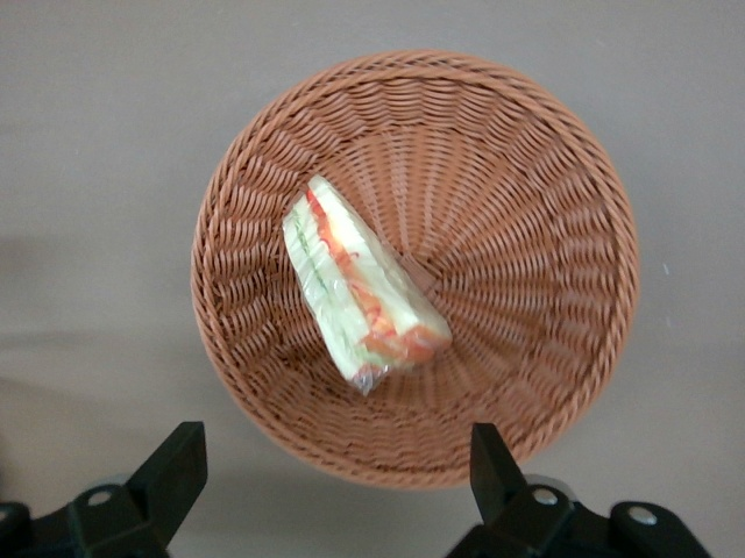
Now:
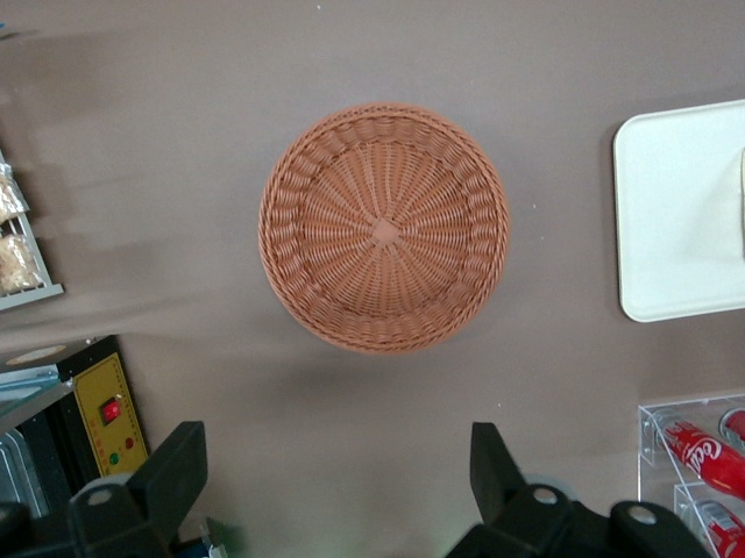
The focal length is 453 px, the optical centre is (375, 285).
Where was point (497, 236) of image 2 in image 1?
[611, 320]
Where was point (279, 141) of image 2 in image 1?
[256, 102]
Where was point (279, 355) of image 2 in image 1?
[219, 441]
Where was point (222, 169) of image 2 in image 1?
[157, 136]
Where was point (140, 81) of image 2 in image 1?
out of view
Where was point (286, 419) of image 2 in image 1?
[220, 534]
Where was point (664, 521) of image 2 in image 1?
on the gripper
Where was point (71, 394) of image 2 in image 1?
out of view
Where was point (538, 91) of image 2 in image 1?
[715, 72]
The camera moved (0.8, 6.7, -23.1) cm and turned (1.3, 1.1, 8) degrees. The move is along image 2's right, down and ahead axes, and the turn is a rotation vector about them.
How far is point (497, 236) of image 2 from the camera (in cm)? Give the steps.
In image 1: (611, 320)
Lens distortion: small
Without the rotation = (611, 320) rotated by (-1.3, -1.1, -8) degrees = (604, 298)
Disparity in x = 604 − 497 = 107 px
Pixels from centre = 604 − 375 = 229 px
Depth = (focal length × move right − pixels from centre × move ahead) / disparity = (453 × 0.8 − 229 × (-23.1)) / 107 = (362.4 − (-5289.9)) / 107 = 5652.3 / 107 = 52.8 cm
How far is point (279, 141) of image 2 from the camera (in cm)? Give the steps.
In image 1: (256, 102)
Lens distortion: small
Without the rotation = (256, 102) rotated by (-1.3, -1.1, -8) degrees = (224, 132)
Disparity in x = 224 − 279 = -55 px
Pixels from centre = 224 − 375 = -151 px
Depth = (focal length × move right − pixels from centre × move ahead) / disparity = (453 × 0.8 − (-151) × (-23.1)) / (-55) = (362.4 − 3488.1) / (-55) = -3125.7 / (-55) = 56.8 cm
